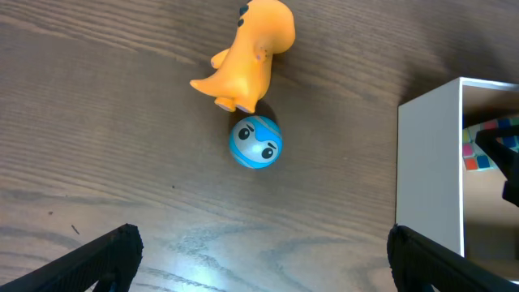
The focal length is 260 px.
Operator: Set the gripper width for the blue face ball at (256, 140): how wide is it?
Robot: About 5.5 centimetres.
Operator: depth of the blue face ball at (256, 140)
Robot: About 26.6 centimetres.
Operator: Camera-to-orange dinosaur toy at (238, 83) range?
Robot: About 27.6 centimetres.
